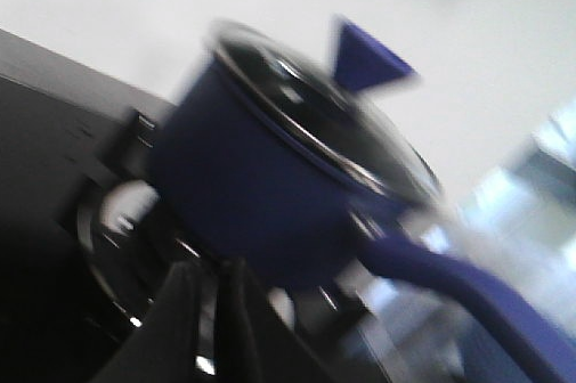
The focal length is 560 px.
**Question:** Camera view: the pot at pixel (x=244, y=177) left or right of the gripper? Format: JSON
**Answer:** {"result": "right"}

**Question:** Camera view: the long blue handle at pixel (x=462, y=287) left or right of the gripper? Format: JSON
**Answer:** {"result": "right"}

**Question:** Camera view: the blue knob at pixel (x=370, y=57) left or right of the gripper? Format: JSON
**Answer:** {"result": "right"}

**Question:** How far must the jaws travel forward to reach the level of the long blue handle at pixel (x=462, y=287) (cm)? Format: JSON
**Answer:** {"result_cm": 9.3}

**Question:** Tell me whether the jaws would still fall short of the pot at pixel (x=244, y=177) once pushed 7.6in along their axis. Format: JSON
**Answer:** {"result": false}

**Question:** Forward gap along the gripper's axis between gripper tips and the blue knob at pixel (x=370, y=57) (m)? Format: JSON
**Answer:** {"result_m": 0.206}

